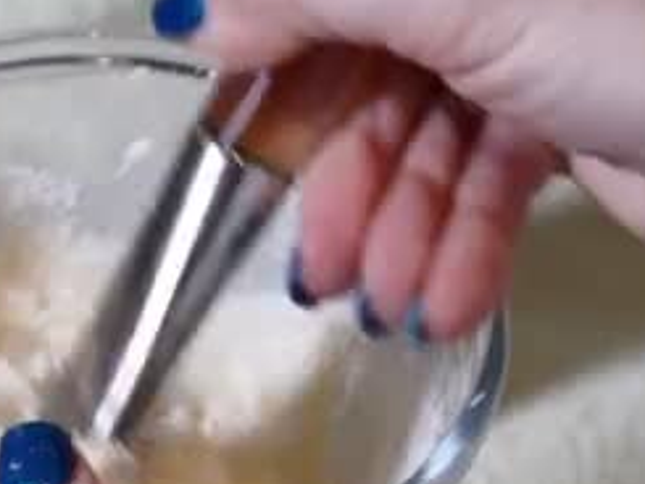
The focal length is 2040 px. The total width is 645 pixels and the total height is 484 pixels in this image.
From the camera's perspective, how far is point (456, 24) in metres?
0.40

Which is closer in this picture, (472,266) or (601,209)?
(472,266)

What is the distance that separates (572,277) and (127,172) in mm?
159

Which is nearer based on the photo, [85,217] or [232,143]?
[232,143]

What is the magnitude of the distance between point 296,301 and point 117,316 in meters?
0.05

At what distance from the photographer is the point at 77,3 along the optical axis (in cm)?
64

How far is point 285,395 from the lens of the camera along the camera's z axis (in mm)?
524

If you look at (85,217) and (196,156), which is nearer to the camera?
(196,156)

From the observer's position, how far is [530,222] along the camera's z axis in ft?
2.13

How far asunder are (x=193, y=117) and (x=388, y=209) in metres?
0.08

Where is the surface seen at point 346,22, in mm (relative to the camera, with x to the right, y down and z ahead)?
(5, -44, 406)

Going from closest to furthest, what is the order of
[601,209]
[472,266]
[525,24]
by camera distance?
1. [525,24]
2. [472,266]
3. [601,209]

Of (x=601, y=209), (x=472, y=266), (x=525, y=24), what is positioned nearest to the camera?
(x=525, y=24)

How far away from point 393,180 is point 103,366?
0.08 meters

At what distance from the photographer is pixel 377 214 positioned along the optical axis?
488mm

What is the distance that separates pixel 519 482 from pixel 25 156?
0.57 feet

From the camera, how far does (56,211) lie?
563 millimetres

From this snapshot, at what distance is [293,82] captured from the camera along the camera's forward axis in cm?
45

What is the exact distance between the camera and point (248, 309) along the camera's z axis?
0.53 m

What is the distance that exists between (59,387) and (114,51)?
0.10 meters

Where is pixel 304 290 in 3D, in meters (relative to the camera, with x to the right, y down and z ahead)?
(0.00, 0.01, 0.50)

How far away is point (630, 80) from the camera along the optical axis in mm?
417

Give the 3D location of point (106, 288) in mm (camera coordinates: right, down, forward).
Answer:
(-55, 12, 517)
